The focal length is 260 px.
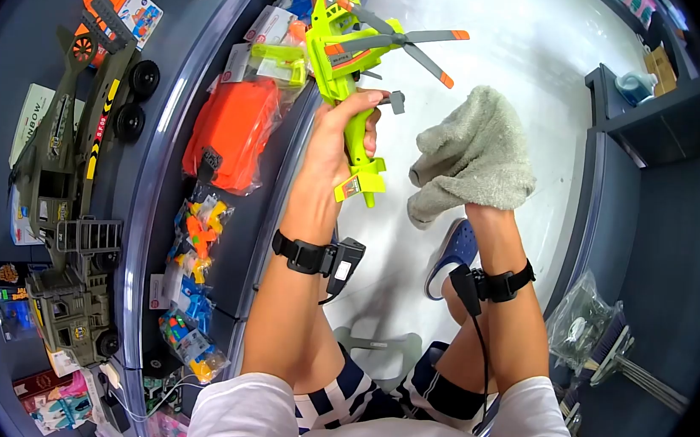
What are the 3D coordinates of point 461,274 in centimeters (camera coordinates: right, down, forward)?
(14.1, 7.1, 30.3)

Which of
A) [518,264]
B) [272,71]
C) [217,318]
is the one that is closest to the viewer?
[518,264]

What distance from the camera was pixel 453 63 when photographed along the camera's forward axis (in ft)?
2.861

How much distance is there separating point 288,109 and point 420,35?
2.037ft

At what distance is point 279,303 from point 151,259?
73.7 centimetres

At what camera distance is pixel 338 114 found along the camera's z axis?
24.4 centimetres

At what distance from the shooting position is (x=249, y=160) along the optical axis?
2.388 feet

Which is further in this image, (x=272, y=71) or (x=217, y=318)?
(x=217, y=318)

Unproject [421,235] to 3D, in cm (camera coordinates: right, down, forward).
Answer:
(25.3, 5.8, 89.2)

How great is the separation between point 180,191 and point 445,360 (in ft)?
3.012

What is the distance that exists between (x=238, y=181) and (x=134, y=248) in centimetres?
41.9

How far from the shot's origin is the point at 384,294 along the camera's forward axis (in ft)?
2.945

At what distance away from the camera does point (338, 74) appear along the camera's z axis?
23.2cm

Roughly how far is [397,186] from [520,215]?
0.532 metres

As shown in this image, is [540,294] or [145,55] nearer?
[145,55]

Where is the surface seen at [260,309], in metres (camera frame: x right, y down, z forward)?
(-0.110, 0.113, 0.295)

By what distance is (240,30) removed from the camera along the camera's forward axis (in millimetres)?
686

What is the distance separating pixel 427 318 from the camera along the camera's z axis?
0.888 metres

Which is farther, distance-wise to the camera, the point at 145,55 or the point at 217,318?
the point at 217,318

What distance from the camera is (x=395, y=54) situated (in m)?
0.842

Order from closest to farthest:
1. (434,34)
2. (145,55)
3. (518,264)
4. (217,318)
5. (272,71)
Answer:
(434,34) < (518,264) < (145,55) < (272,71) < (217,318)

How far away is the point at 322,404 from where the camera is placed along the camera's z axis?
1.215ft

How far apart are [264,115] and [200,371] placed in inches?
35.63
